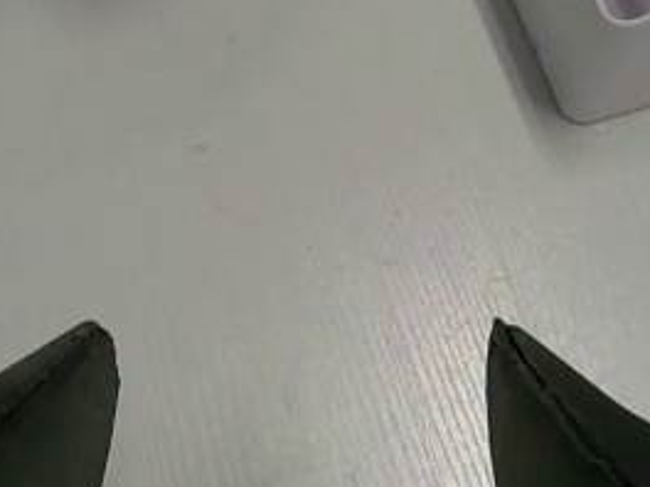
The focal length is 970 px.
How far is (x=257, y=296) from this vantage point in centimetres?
34.6

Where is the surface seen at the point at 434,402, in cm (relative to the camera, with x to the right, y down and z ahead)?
(3.8, 5.5, 33.1)

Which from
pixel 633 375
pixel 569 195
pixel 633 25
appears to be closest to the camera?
pixel 633 25

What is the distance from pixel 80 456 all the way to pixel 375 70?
0.268 m

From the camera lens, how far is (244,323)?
0.343 metres

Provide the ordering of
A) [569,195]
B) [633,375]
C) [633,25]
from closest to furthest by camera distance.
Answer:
[633,25]
[633,375]
[569,195]

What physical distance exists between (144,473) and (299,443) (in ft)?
0.174

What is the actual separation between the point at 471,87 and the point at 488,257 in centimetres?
7.0

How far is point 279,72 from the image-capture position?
37.8 centimetres

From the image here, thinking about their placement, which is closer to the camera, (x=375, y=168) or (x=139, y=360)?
(x=139, y=360)

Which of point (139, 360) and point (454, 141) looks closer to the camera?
point (139, 360)

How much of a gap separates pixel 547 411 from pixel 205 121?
0.279 metres

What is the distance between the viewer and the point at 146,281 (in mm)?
349

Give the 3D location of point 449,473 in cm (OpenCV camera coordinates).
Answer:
(4.2, 7.7, 32.3)

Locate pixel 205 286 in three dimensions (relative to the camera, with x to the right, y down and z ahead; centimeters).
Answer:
(-4.3, 1.5, 34.8)

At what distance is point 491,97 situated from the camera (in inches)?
14.63

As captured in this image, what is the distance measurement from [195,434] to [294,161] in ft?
0.351

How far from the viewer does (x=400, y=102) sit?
372mm

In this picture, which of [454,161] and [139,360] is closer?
[139,360]

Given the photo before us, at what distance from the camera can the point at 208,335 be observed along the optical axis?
0.341 m

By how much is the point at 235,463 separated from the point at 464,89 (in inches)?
6.50

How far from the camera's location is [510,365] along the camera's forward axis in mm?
131

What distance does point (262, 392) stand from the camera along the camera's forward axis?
33.4cm
